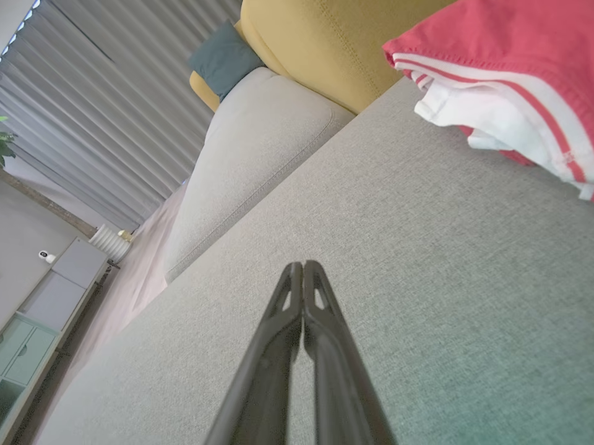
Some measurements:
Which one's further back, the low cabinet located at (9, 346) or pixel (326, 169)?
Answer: The low cabinet located at (9, 346)
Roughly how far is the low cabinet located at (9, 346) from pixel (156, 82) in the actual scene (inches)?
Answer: About 107.3 inches
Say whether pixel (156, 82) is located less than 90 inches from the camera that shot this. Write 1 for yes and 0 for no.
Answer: 0
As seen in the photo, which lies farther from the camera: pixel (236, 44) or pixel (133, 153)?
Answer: Pixel (133, 153)
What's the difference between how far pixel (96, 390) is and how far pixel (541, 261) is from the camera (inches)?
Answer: About 9.8 inches
